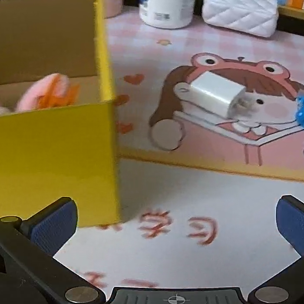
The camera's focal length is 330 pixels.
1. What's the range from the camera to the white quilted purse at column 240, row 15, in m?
0.498
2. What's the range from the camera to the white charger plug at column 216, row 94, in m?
0.343
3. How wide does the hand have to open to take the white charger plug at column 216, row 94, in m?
0.056
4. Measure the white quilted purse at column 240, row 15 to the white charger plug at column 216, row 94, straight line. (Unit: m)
0.218
